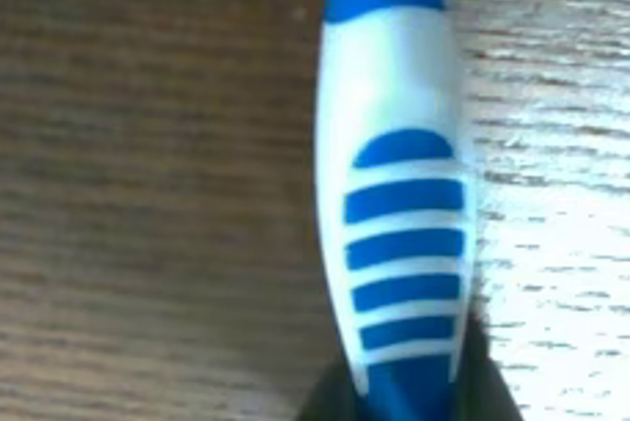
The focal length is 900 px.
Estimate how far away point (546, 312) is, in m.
0.091
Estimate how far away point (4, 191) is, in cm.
8.4
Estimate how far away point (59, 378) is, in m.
0.094
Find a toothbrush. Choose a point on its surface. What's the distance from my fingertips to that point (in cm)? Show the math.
Where the fingertips would meet: at (380, 410), depth ≈ 9.5 cm
Toothbrush: at (394, 155), depth ≈ 7.6 cm
Ahead = object depth - fingertip depth = 7.6 - 9.5 = -1.9 cm
Right of the fingertips ≈ 0.1 cm
Down from the fingertips ≈ -2.9 cm
Straight-line distance = √(ahead² + right² + down²) = √((-1.9)² + 0.1² + (-2.9)²) = 3.5 cm
